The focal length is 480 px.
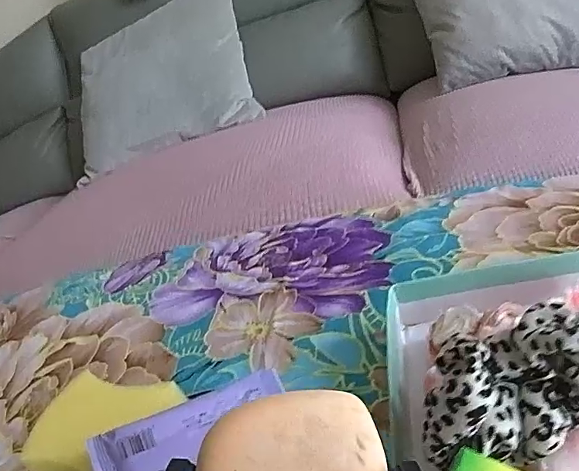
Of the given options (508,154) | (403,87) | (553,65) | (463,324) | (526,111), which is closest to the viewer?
(463,324)

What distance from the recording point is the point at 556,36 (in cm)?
65.2

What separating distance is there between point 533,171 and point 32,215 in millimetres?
1061

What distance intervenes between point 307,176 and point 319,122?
0.707 feet

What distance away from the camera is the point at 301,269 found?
369 millimetres

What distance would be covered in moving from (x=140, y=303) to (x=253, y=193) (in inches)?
8.13

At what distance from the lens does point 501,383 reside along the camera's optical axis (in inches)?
5.97

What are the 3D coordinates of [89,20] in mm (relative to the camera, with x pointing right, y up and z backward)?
(-504, 588, -1080)

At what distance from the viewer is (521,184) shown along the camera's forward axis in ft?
1.276

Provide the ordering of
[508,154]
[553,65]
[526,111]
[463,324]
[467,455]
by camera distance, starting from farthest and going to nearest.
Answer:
1. [553,65]
2. [526,111]
3. [508,154]
4. [463,324]
5. [467,455]

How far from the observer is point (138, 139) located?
88.7 centimetres

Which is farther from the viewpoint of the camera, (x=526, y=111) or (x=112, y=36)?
(x=112, y=36)

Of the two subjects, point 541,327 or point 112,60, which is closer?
point 541,327

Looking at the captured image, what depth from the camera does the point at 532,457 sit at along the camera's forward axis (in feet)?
0.466

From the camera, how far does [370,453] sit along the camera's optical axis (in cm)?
10.3

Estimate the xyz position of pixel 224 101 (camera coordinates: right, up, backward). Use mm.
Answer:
(-118, 256, -869)

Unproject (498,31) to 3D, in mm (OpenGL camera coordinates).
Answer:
(334, 354, -683)

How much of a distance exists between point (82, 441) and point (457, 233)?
0.292 m

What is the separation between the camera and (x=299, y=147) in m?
0.641

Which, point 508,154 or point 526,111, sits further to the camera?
point 526,111

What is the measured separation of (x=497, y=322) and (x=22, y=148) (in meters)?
1.296

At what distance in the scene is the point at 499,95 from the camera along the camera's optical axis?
0.621 m

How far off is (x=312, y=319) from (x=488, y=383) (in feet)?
0.570
